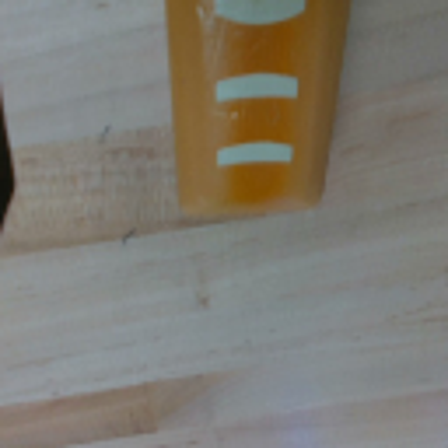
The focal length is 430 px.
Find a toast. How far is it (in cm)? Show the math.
Location: (260, 106)
Edge pixels: (173, 108), (334, 108)
Size in pixels = 334 - 173 = 161 px
Physical size ≈ 4.6 cm
Distance = focal length · physical size / size in pixels = 430 · 4.6 / 161 = 12.3 cm
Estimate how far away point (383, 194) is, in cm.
16.3
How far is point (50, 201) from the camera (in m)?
0.156
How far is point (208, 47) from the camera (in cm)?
10.8
